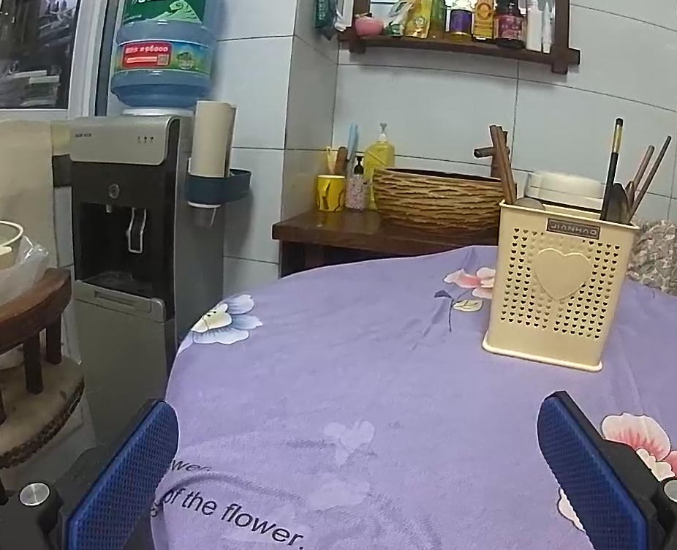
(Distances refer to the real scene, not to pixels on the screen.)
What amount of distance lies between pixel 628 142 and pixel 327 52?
101.9 cm

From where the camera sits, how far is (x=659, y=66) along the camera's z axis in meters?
1.097

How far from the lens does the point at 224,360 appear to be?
401mm

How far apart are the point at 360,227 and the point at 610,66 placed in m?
0.999

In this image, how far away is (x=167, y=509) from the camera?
9.03 inches

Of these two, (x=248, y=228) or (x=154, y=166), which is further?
(x=248, y=228)

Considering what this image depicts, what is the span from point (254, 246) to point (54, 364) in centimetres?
70.2

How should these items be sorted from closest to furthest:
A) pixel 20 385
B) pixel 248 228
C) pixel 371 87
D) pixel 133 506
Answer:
pixel 133 506 < pixel 20 385 < pixel 248 228 < pixel 371 87

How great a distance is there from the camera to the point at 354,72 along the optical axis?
138.8cm

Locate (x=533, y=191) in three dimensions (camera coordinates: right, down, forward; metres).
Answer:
(0.437, -0.189, 0.933)

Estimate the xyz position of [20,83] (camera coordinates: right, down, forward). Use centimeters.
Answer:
(-79.9, -47.1, 83.4)

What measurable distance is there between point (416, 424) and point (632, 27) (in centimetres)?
151.5

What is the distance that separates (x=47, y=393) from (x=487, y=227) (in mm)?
972

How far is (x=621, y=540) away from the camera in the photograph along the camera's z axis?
0.201 ft

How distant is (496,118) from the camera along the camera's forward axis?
4.298 ft

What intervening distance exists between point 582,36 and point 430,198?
2.764ft

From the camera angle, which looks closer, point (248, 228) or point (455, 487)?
point (455, 487)

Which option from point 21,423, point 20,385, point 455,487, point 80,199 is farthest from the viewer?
point 80,199

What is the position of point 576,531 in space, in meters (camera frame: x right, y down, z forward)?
(0.140, 0.154, 0.208)

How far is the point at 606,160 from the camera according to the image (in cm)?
124.3

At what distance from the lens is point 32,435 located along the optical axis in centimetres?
42.0

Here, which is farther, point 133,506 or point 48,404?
point 48,404

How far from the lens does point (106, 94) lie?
1.045 meters
